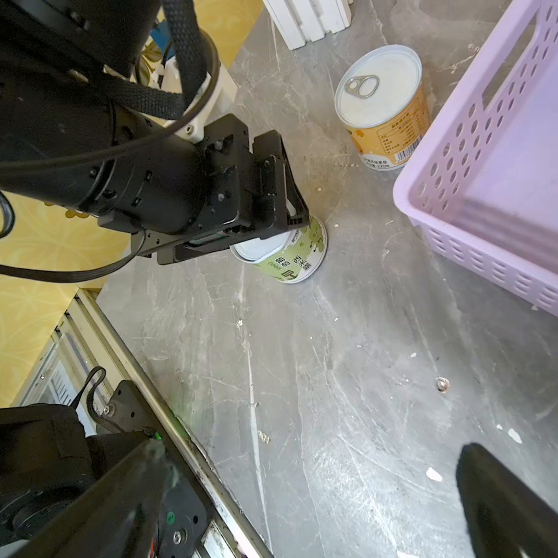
What depth does the camera see the green can at (metres)? Round it. Answer in JSON. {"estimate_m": 0.28}
Please check if the fingers are aligned to the green can within 0.01 m. Answer in JSON. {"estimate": false}
